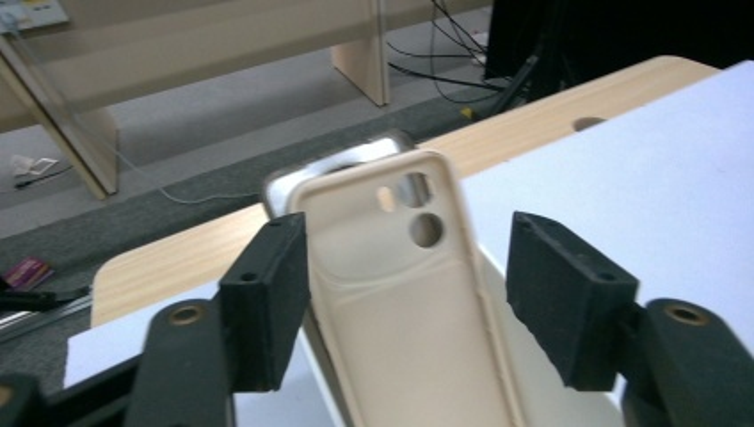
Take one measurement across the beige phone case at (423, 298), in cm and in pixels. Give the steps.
Real size ≈ 8.2 cm
Edges: (318, 328), (481, 283)
Apparent size = √((481 - 318)² + (328 - 283)²) = 169 px
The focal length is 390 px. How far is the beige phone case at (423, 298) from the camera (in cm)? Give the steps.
Distance = focal length × real size / apparent size = 390 × 8.2 / 169 = 18.9 cm
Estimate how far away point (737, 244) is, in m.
0.299
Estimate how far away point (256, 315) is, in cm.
7.1
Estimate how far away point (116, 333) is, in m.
0.284
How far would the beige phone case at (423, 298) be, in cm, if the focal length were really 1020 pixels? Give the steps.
Distance = focal length × real size / apparent size = 1020 × 8.2 / 169 = 49.5 cm
